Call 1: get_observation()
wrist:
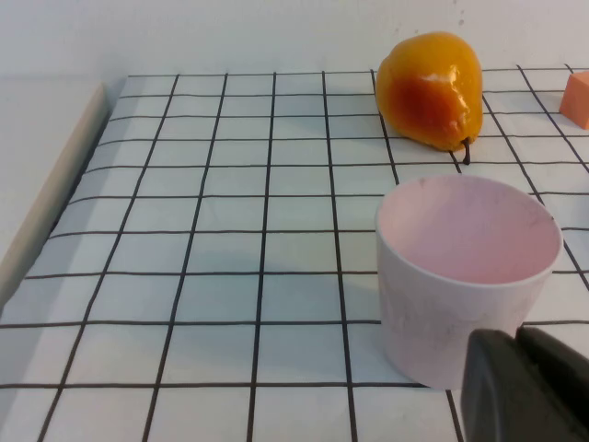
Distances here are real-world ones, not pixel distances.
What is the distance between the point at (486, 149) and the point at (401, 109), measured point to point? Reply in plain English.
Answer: The vector from the point at (486, 149) to the point at (401, 109) has a length of 8.3 centimeters.
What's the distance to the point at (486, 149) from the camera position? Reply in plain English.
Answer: The image puts the point at (486, 149) at a depth of 47.1 centimeters.
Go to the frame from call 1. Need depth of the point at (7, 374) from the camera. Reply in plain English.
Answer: The point at (7, 374) lies at roughly 30.6 centimeters from the camera.
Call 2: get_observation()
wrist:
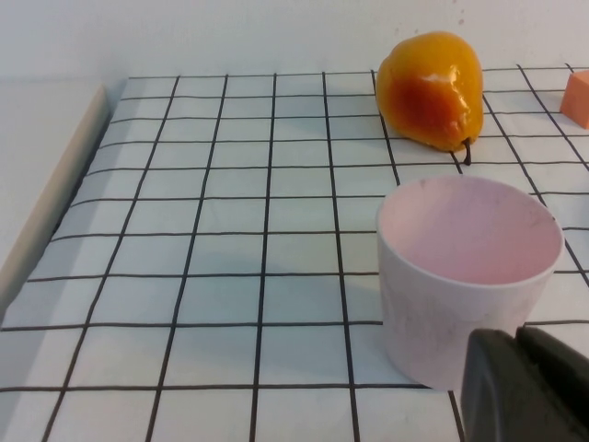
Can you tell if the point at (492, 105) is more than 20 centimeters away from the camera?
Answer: yes
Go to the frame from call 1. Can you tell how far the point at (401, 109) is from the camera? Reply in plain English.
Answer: The point at (401, 109) lies at roughly 44.9 centimeters from the camera.
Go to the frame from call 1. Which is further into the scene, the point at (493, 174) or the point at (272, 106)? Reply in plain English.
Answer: Checking the point at (493, 174) against the point at (272, 106), the farther from the camera turns out to be the point at (272, 106).
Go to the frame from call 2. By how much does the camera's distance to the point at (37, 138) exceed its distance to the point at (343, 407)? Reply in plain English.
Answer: Seen from the camera, the point at (37, 138) lies further off than the point at (343, 407) by about 21.3 centimeters.
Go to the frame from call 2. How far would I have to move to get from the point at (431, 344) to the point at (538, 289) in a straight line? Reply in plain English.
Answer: The straight-line distance between the point at (431, 344) and the point at (538, 289) is 5.5 centimeters.
